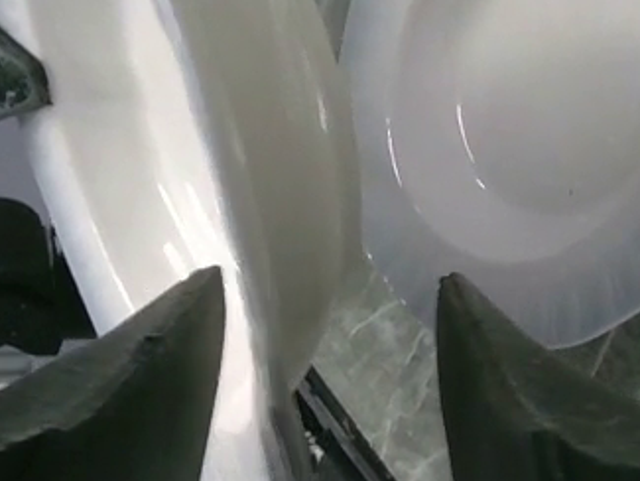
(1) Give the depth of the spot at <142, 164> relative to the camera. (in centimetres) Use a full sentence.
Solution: Measured from the camera, the spot at <142, 164> is 24 centimetres away.
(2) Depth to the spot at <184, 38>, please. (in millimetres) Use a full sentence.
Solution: The camera sees the spot at <184, 38> at a depth of 109 millimetres.
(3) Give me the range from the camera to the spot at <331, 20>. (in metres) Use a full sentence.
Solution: The z-distance from the camera to the spot at <331, 20> is 0.40 metres.
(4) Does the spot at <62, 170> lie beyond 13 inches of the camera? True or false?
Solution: False
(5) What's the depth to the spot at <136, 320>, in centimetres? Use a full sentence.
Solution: Along the camera's viewing axis, the spot at <136, 320> is 12 centimetres out.
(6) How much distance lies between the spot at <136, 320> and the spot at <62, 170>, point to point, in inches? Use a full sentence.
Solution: The spot at <62, 170> lies at a distance from the spot at <136, 320> of about 6 inches.
